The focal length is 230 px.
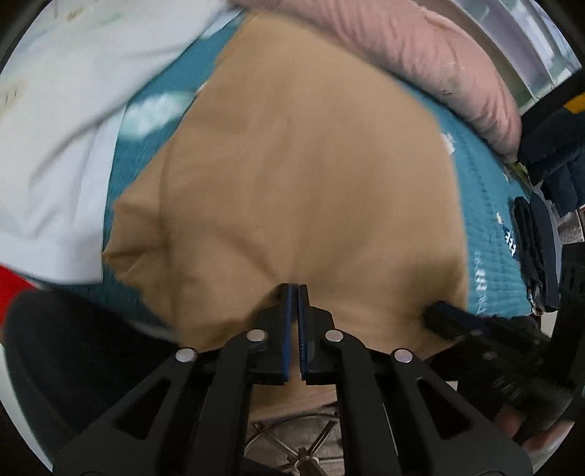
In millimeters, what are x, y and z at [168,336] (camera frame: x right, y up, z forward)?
(-88, -70, 130)

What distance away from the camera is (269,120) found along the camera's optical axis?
0.107m

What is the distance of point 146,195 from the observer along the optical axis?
0.325 ft

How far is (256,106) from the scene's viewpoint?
0.343ft

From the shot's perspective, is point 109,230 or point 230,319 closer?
point 230,319

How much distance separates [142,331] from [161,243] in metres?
0.080

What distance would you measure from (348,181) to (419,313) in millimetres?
113

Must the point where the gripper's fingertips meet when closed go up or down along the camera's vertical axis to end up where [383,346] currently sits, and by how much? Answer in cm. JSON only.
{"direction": "down", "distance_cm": 3.6}

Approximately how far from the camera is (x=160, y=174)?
10.1 cm

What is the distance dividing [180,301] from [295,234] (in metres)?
0.065

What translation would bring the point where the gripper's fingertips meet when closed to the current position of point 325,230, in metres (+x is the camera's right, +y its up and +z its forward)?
(0.017, 0.038, -0.016)

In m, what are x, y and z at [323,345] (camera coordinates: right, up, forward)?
(0.010, -0.037, 0.071)

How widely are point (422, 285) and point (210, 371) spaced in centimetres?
14.3

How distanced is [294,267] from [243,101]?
9.2cm

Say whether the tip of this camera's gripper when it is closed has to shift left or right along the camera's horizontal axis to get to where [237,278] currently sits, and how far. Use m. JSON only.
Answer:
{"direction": "left", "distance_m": 0.025}

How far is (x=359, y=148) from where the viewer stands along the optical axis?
0.121m

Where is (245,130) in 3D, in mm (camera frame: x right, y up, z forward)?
(-24, 54, 104)

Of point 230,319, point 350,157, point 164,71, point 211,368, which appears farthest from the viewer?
point 164,71

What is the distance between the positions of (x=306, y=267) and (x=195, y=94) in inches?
9.12

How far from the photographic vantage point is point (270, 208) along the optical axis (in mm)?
107

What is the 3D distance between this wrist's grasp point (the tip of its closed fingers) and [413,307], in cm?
8.8

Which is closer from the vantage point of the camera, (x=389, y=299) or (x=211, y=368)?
(x=211, y=368)

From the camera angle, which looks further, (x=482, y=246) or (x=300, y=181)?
(x=482, y=246)

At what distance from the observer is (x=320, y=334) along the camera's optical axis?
0.077 m

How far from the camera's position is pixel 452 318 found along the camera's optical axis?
135 mm

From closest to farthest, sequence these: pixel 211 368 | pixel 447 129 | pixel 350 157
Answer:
pixel 211 368 → pixel 350 157 → pixel 447 129

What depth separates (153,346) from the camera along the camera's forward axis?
123 millimetres
